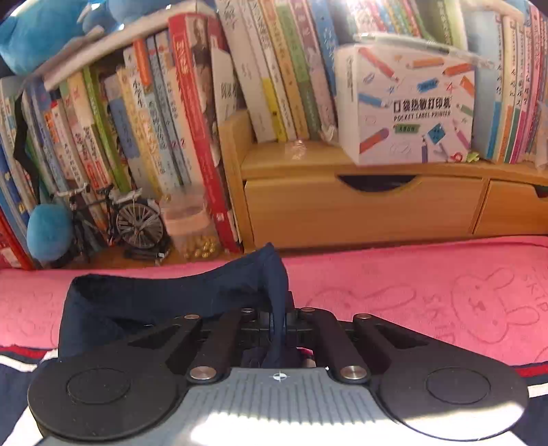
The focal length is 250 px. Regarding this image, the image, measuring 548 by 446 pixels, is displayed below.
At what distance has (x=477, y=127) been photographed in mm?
189

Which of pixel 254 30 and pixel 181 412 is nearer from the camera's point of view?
pixel 181 412

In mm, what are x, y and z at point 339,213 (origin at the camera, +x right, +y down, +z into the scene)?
(51, -19, 216)

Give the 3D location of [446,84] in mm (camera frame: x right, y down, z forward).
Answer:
(129, -118, 143)

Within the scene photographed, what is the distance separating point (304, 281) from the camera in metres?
0.215

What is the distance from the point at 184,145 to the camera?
22.1 centimetres

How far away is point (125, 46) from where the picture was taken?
157 millimetres

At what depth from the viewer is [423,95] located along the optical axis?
5.91 inches

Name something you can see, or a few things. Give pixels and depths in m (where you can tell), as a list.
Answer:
- bookshelf (154,120): 0.208 m
- model bicycle (116,216): 0.248 m
- pink mat (411,285): 0.198 m
- navy collar (171,292)

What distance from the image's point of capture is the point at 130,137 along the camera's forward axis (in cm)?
23.0

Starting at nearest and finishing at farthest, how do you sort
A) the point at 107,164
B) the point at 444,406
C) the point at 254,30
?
the point at 444,406 < the point at 254,30 < the point at 107,164

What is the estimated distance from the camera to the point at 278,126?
9.54 inches

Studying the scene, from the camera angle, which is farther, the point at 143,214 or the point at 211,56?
the point at 143,214

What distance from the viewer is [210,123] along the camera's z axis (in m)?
0.186

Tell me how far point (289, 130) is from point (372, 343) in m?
0.226

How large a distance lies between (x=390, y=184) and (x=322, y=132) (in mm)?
84

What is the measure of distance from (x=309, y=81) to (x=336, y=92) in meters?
0.033

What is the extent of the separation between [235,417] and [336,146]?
0.748 ft
